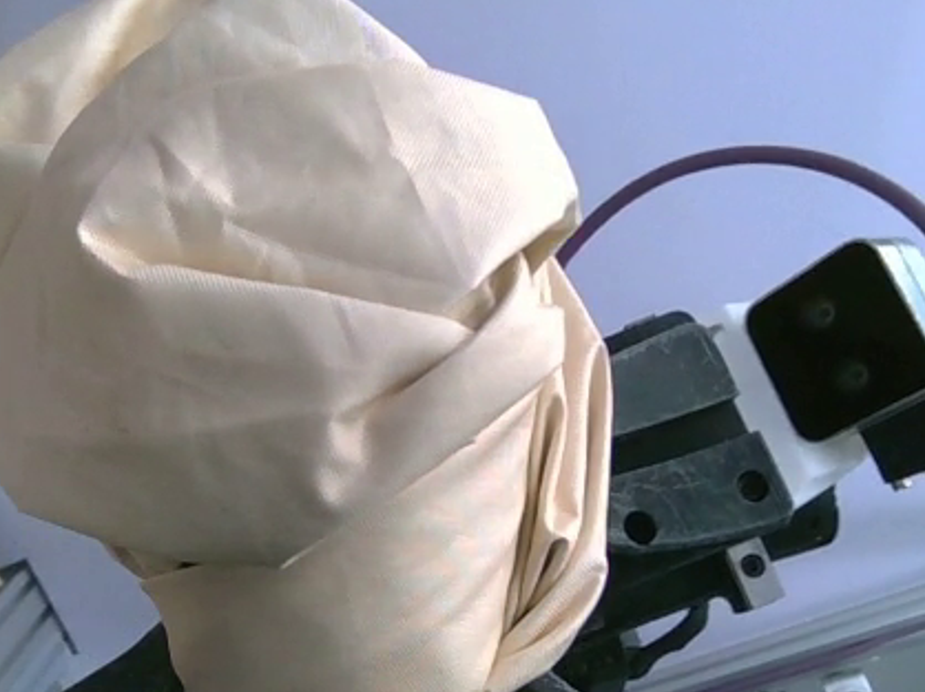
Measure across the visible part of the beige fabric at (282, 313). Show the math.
Actual size ≈ 7.6 cm
Edges: (82, 6), (523, 682)
Apparent size = √((523 − 82)² + (682 − 6)²) = 807 px
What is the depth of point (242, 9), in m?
0.079
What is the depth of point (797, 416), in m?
0.246
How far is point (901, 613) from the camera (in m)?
0.765
